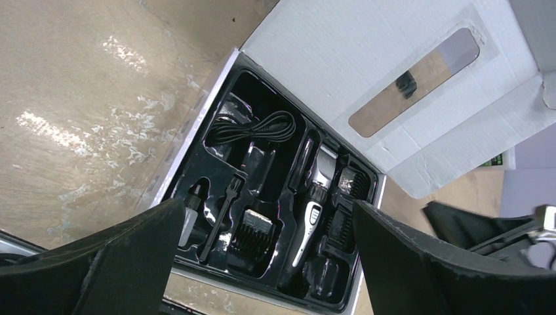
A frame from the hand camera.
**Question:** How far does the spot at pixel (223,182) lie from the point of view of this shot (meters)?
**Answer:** Approximately 0.263 m.

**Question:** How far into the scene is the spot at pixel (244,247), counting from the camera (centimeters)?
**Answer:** The spot at pixel (244,247) sits about 27.9 cm away.

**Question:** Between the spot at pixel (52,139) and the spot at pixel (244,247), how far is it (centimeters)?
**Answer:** 19.0 cm or so.

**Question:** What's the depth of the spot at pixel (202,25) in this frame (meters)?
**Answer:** I'd say 0.318 m.

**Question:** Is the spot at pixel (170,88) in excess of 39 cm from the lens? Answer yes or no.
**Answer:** No

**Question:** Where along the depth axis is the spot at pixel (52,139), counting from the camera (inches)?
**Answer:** That's 9.0 in.

